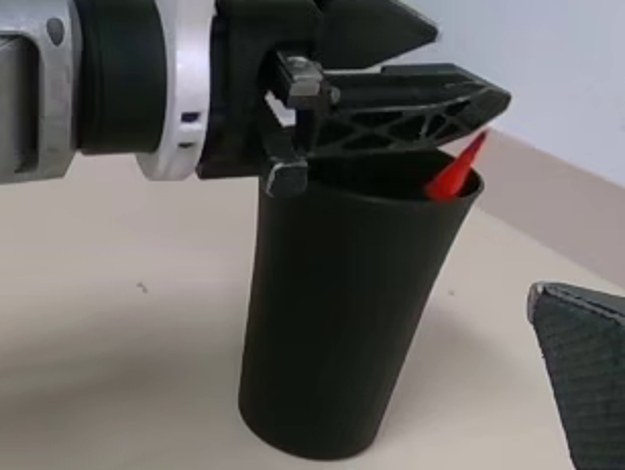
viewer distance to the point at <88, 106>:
21 centimetres
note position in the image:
not in the image
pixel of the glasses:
no glasses in this image
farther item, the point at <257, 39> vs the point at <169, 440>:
the point at <169, 440>
